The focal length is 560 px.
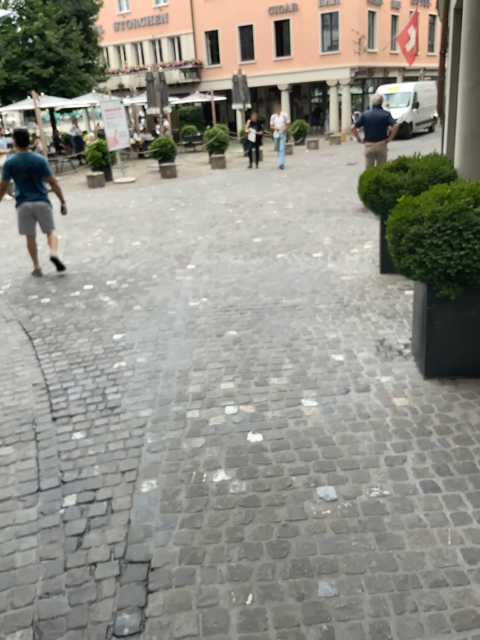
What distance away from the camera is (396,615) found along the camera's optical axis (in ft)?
6.01

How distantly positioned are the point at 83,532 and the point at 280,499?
85 cm

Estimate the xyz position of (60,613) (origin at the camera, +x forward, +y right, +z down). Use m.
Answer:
(1.97, -0.63, 1.03)

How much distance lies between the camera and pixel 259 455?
282cm

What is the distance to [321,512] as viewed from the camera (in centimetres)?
236

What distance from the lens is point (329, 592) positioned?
76.6 inches

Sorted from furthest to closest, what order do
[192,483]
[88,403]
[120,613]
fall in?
1. [88,403]
2. [192,483]
3. [120,613]

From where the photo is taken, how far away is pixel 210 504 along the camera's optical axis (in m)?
2.48

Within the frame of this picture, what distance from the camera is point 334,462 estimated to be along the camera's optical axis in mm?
2690

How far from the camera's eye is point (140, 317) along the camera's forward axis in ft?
16.3

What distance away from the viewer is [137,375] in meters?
3.86

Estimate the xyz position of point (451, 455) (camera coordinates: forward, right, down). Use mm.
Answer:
(2636, 1000, 640)

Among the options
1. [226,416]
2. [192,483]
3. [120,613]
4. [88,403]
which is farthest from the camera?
[88,403]

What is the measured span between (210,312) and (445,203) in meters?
2.39

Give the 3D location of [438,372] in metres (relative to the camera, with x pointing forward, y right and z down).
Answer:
(3.36, 1.20, 0.32)

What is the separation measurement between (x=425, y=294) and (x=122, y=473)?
197cm

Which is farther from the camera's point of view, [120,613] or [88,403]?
[88,403]

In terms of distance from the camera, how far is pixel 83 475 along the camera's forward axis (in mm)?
2766

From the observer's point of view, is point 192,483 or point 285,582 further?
point 192,483

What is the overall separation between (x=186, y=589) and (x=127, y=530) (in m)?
0.45

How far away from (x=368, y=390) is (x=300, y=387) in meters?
0.41

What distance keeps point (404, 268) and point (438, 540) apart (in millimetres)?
1610
